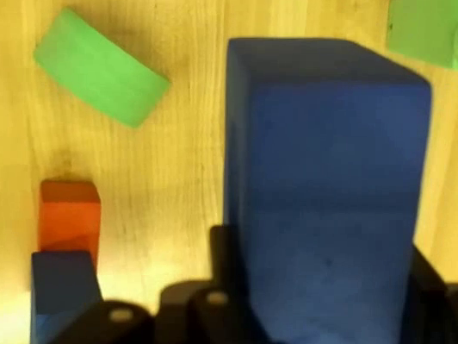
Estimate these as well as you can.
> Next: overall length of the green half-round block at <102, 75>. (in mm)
75
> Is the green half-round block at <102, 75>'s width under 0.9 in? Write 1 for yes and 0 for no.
0
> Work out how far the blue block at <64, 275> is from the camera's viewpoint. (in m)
0.370
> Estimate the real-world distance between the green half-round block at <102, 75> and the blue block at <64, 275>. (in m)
0.118
